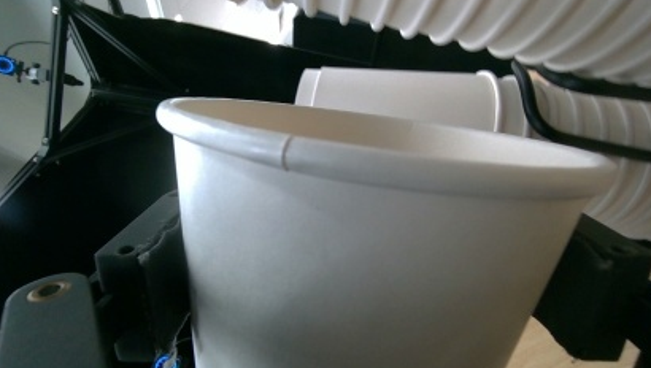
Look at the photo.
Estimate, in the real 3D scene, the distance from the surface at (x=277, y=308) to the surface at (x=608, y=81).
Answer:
Roughly 0.172 m in a straight line.
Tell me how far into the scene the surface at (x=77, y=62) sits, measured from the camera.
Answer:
It's 1.403 m away.
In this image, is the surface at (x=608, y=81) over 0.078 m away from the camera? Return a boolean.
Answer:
True
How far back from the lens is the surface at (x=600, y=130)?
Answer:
Approximately 0.177 m.
